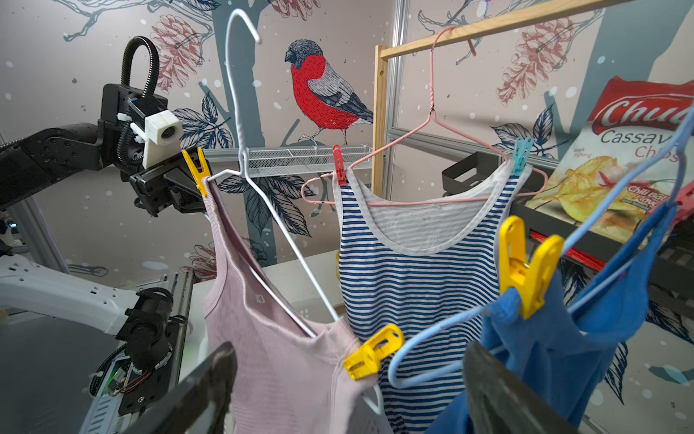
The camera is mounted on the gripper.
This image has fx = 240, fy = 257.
<question>A vertical partition drawn in the image halfway between the teal clothespin seen at <524, 143> and the red clothespin seen at <341, 174> splits the picture in two. Which part holds the red clothespin seen at <341, 174>: left or right?</question>
<answer>left</answer>
<question>Suppose a caption reads 'the yellow clothespin seen at <528, 277> appears on the right side of the red clothespin seen at <341, 174>'. Is the caption correct?</question>
<answer>yes</answer>
<question>Suppose someone stood far beyond both objects, looking straight back toward the camera. Which would be farther from them, the teal clothespin seen at <524, 143> or the yellow clothespin seen at <528, 277>?</question>
<answer>the yellow clothespin</answer>
<question>If a torch held at the camera lights two identical objects, which ends up lit more weakly, the yellow clothespin seen at <528, 277> or the teal clothespin seen at <524, 143>?</question>
<answer>the teal clothespin</answer>
<question>Within the frame, could more equal-width items be lined up side by side to the left of the teal clothespin seen at <524, 143> than to its right?</question>
<answer>yes</answer>
<question>If the image were displayed upside down on a monitor, which of the yellow clothespin seen at <528, 277> or the teal clothespin seen at <524, 143> would a viewer see further up the screen?</question>
<answer>the yellow clothespin</answer>
